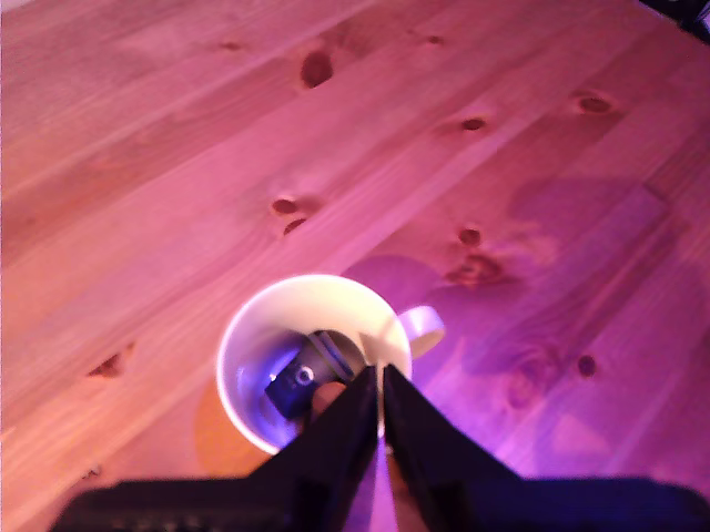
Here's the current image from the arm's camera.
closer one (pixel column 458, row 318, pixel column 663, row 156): pixel column 458, row 318
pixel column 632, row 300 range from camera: 33 cm
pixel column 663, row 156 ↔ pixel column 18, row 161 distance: 48 cm
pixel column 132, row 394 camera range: 28 cm
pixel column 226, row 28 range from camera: 43 cm
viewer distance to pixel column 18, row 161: 35 cm
